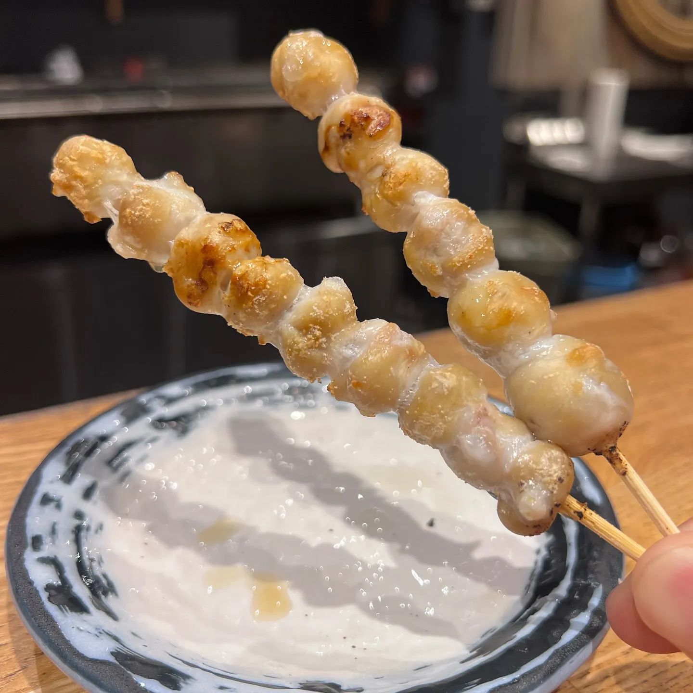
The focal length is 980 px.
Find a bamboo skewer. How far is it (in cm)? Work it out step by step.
Pixel: (640, 491)
Edges: (608, 448), (673, 533)
Size in the image = sqrt((673 - 608)^2 + (533 - 448)^2) = 107 px
Real size: about 2.2 cm
Distance = focal length * real size / size in the image = 980 * 2.2 / 107 = 20.1 cm
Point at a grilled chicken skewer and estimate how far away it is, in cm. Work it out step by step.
Pixel: (316, 331)
Edges: (59, 152), (637, 551)
Size in the image = sqrt((637 - 59)^2 + (551 - 152)^2) = 702 px
Real size: about 14.7 cm
Distance = focal length * real size / size in the image = 980 * 14.7 / 702 = 20.5 cm
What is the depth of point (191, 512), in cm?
24.7
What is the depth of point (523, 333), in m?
0.201
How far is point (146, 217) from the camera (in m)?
0.214
